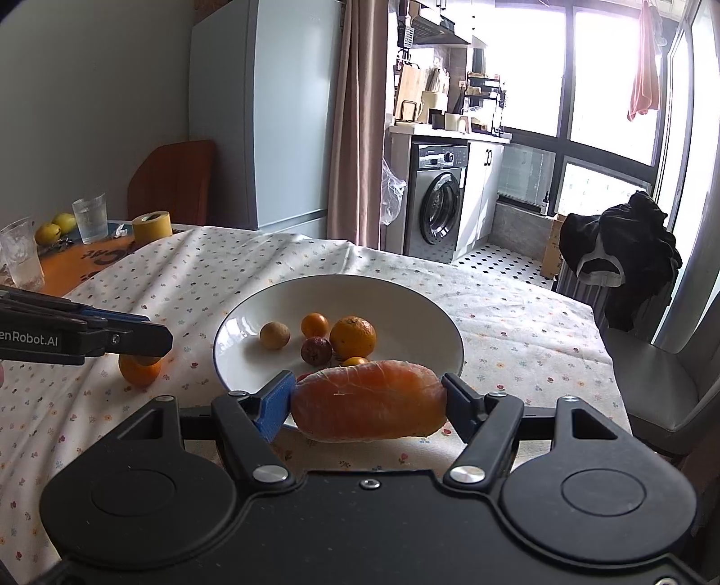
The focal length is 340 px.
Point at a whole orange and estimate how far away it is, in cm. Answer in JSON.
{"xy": [353, 338], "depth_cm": 28.2}
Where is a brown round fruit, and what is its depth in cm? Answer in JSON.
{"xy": [273, 334], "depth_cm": 29.2}
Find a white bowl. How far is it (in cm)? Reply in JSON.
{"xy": [413, 330], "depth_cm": 31.6}
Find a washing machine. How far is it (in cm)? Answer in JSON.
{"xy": [438, 167], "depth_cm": 172.7}
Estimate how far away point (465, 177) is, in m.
2.006
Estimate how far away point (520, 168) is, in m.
2.470
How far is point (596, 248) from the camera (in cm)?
91.2
